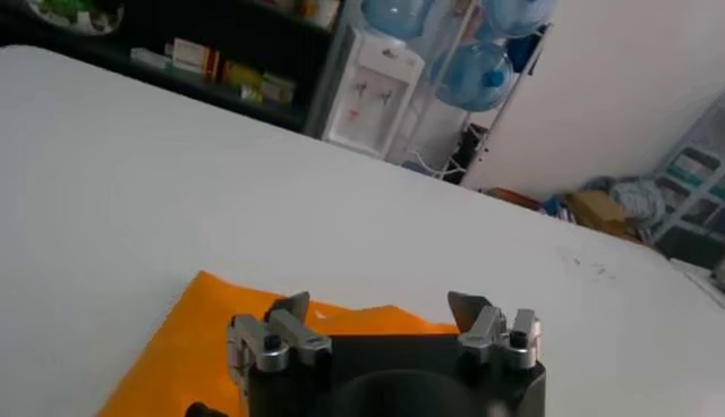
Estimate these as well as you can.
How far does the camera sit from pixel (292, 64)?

Relative to the camera, pixel (292, 64) sits at a depth of 171.2 centimeters.

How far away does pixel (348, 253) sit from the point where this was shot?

From the viewpoint of this photo, pixel (348, 253) is 39.8 centimeters away.

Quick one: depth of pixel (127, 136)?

Measured from the camera, pixel (127, 136) is 41.2 centimeters away.

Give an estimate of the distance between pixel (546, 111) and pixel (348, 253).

distance from pixel (546, 111) to pixel (348, 253) is roughly 198.7 centimeters

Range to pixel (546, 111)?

Pixel (546, 111) is at a depth of 200.9 centimeters.

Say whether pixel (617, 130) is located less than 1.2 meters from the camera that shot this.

No

